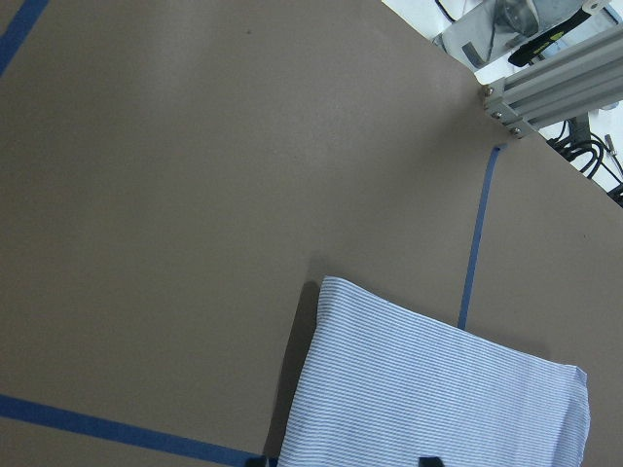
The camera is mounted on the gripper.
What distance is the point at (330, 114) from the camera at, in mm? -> 372 millimetres.
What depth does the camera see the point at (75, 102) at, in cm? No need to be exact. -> 27 centimetres.
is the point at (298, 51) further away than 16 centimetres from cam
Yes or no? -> Yes.
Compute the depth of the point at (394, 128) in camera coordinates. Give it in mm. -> 409 millimetres.
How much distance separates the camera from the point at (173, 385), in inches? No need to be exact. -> 11 inches.
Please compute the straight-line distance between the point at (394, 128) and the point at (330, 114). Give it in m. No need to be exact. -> 0.07 metres.
